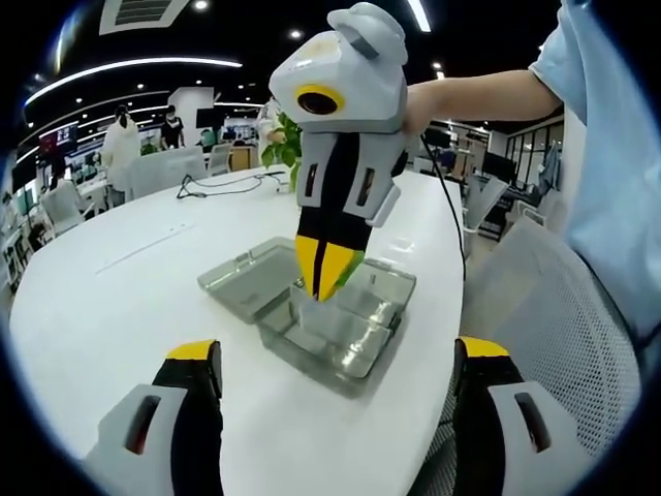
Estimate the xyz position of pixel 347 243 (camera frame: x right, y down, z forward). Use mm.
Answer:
(8, -2, 144)

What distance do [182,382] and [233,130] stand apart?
5.631 meters

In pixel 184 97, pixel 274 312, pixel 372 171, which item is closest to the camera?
pixel 372 171

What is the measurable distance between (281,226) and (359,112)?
15.77 inches

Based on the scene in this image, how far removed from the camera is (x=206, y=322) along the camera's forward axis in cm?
22.0

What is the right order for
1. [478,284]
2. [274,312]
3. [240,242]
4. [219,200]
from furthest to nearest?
[219,200], [240,242], [478,284], [274,312]

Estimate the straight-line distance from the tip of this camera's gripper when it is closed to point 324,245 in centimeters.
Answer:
7.4

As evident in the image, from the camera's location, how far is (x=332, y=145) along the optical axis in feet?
0.493

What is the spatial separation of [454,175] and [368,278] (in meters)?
5.060

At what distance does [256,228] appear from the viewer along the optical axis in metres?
0.464

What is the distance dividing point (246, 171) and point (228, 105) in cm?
502.1

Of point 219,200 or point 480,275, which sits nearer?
point 480,275

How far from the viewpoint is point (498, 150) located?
4092 mm

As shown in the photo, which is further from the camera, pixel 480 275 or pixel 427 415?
pixel 480 275

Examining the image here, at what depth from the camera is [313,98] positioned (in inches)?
3.87

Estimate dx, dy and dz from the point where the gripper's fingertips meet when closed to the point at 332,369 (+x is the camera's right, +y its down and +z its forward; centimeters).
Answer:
(-0.6, 3.6, 3.4)

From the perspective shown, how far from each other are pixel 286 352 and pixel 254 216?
0.405 meters

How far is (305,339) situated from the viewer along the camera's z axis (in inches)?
8.74

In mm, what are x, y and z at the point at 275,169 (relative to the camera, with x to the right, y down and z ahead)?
(-345, -440, 1161)

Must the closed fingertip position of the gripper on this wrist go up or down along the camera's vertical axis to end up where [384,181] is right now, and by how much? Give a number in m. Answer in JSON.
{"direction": "up", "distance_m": 0.101}

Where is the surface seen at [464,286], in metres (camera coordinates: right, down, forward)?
(0.238, 0.074, 0.349)

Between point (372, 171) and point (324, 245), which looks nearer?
point (372, 171)

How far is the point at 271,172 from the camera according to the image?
108.5 centimetres

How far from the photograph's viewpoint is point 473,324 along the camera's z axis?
259 mm

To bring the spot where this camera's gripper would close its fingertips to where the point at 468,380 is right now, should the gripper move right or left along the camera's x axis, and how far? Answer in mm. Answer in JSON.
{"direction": "right", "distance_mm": 54}

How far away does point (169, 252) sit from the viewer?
1.123 ft

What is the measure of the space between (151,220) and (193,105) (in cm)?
529.2
